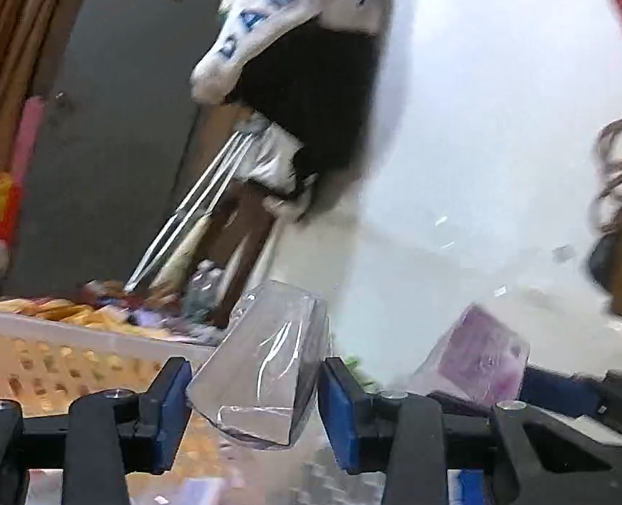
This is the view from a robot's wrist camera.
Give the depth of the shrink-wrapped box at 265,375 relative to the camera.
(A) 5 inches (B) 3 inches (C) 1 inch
A
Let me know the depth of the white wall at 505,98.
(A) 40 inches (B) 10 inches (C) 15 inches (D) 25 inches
A
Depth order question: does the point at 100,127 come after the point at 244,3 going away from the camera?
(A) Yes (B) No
A
